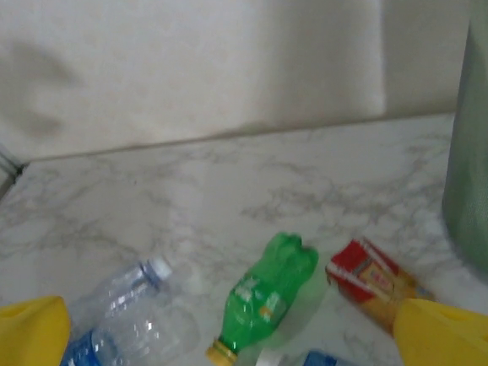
Query: What's the grasp width for the yellow cap?
Result: 28 mm.
Query: Can you tell how far the yellow cap is from the camera?
Result: 334 mm.
